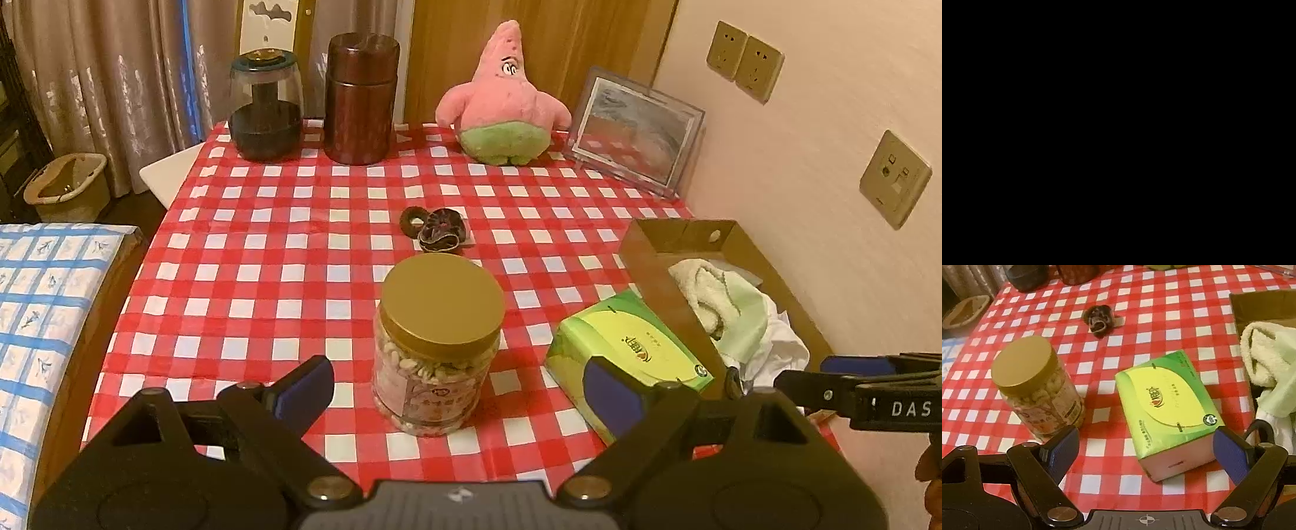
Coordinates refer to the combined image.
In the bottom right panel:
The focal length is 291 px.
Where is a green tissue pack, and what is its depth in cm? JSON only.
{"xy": [1167, 404], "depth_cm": 31.4}
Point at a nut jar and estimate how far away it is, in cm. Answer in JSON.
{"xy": [1039, 384], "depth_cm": 33.4}
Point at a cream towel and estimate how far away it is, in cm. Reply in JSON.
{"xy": [1271, 357], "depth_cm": 32.7}
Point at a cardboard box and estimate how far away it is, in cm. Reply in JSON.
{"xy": [1283, 307], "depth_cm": 46.2}
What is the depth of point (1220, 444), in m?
0.123
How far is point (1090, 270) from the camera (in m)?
0.711
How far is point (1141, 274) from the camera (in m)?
0.683
